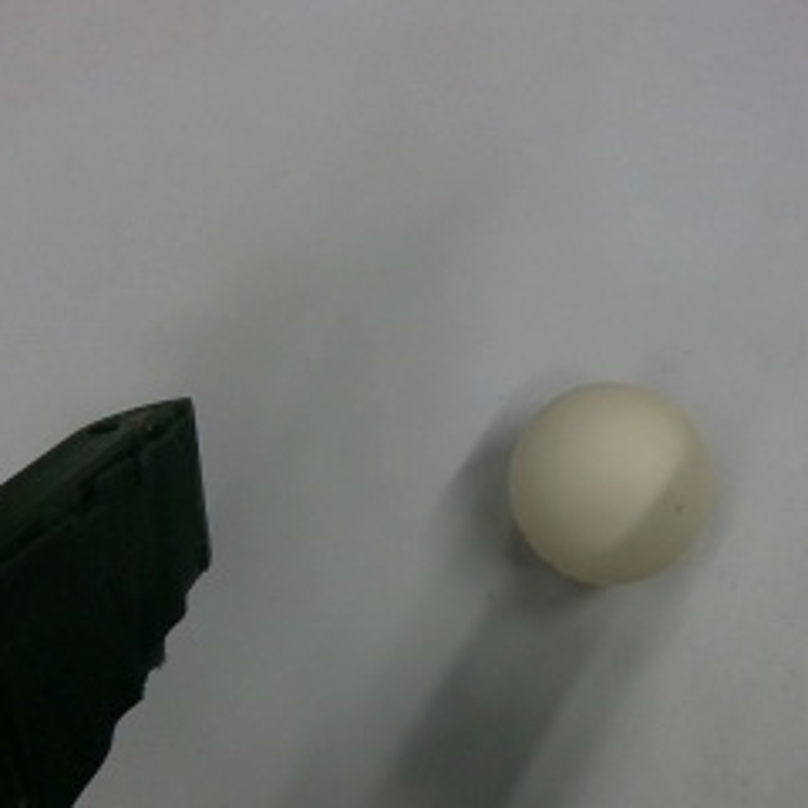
How wide does the small cream ball measure? Use cm. Roughly is fine. -> about 4 cm
Give me the depth of the small cream ball. Use cm. Roughly is fine. -> about 13 cm
